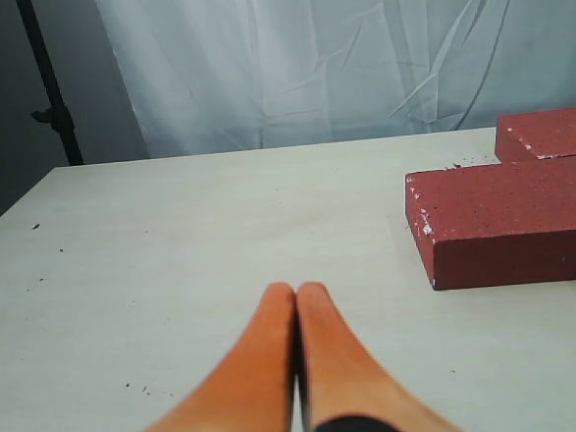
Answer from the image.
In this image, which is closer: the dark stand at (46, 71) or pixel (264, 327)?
pixel (264, 327)

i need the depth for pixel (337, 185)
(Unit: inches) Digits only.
22.8

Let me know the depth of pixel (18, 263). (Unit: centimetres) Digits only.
51.8

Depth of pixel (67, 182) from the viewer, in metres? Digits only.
0.686

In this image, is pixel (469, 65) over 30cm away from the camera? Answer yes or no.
Yes.

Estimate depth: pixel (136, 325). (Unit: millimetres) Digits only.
413

